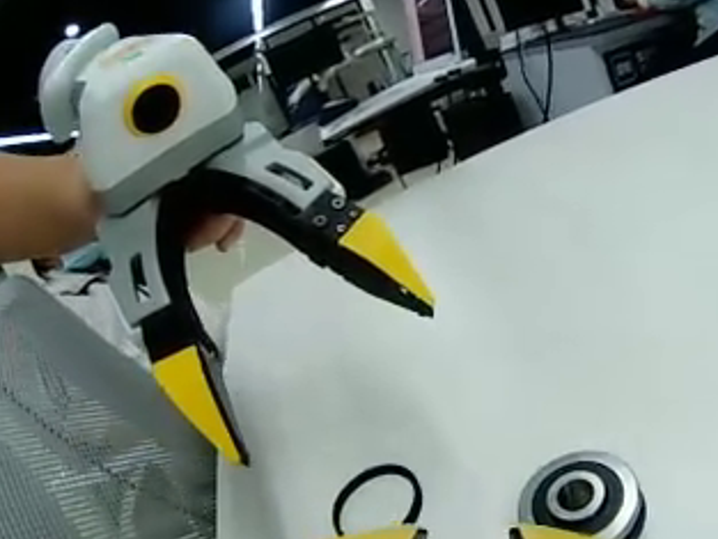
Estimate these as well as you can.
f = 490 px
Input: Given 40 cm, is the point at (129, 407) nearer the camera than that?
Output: yes
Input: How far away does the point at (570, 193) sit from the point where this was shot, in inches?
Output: Estimated at 15.1 in.
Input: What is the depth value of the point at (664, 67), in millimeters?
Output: 1678 mm or so.
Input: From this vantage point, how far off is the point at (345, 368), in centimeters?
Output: 30.9 cm from the camera.
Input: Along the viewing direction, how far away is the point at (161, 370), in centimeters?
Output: The point at (161, 370) sits about 16.9 cm away.
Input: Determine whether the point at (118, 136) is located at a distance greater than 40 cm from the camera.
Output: no
